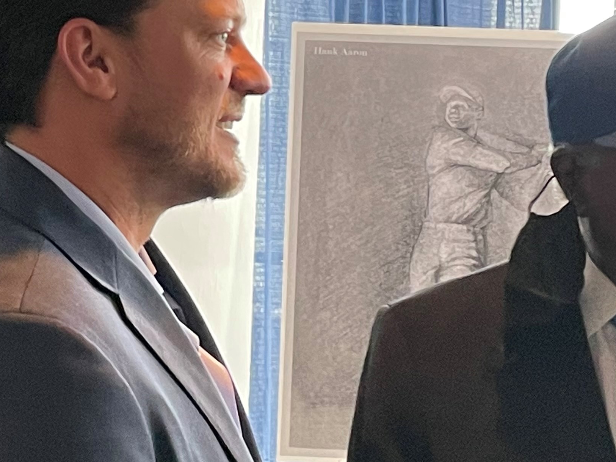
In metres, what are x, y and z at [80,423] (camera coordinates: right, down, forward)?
(-0.17, 0.15, 1.13)

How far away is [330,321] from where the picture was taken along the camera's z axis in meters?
3.11

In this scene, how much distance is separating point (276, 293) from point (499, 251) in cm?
179

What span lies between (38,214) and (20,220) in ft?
0.05

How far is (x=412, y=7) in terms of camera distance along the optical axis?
4968mm

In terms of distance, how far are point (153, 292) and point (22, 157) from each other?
0.17 m

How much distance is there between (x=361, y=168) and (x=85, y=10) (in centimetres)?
165

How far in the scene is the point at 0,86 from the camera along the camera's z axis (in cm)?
140

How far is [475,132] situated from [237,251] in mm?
929

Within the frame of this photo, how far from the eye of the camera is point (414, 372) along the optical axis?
161 cm

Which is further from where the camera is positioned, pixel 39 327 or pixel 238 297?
pixel 238 297

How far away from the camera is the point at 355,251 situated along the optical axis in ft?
9.98

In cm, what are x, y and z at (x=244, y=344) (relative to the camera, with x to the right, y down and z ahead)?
(-13, 24, 315)

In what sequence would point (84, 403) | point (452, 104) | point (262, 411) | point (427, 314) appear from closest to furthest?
point (84, 403), point (427, 314), point (452, 104), point (262, 411)

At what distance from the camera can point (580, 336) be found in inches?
62.0

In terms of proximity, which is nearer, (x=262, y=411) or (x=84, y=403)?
(x=84, y=403)

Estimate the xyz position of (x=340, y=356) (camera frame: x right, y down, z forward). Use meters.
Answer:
(0.07, 0.26, 3.13)

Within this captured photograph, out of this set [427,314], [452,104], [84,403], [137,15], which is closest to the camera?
[84,403]

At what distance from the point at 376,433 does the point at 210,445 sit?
362mm

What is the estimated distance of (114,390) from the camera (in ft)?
3.82

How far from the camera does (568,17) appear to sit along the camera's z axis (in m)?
6.93

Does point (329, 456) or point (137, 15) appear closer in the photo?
point (137, 15)

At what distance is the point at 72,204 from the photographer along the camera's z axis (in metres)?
1.31
